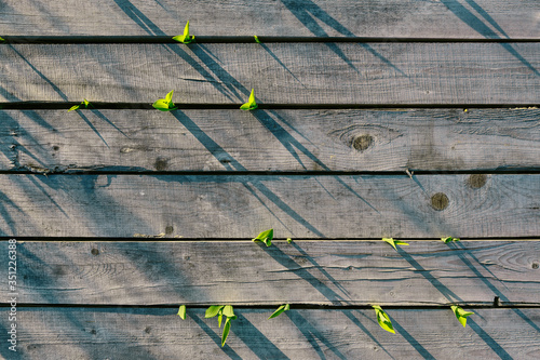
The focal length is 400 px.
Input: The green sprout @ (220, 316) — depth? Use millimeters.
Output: about 734 mm
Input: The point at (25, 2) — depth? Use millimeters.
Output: about 741 mm
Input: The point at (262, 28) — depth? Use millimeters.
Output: about 747 mm
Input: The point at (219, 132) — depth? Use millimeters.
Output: about 745 mm
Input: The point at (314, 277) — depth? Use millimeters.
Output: about 754 mm
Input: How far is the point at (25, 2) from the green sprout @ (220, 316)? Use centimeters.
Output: about 68.9 cm
